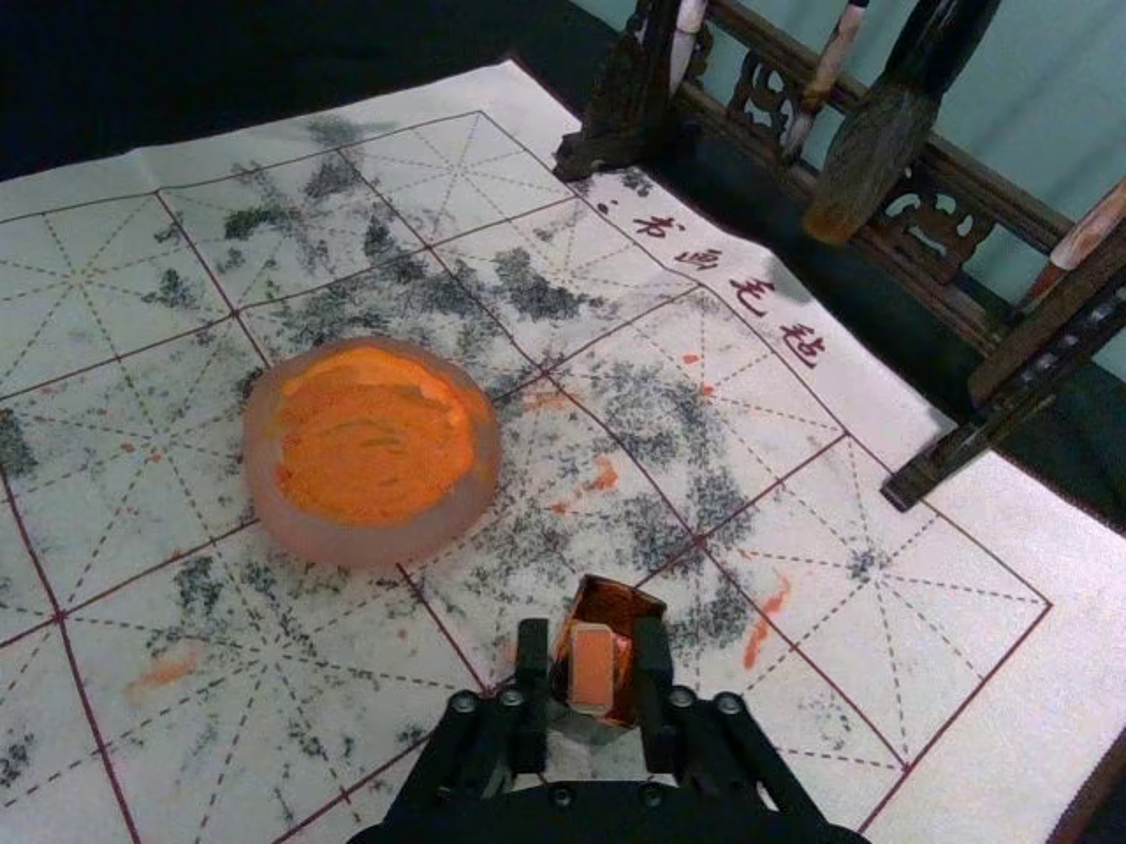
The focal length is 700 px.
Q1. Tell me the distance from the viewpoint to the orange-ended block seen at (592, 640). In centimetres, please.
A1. 15.2cm

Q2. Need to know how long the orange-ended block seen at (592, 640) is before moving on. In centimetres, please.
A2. 1.9cm

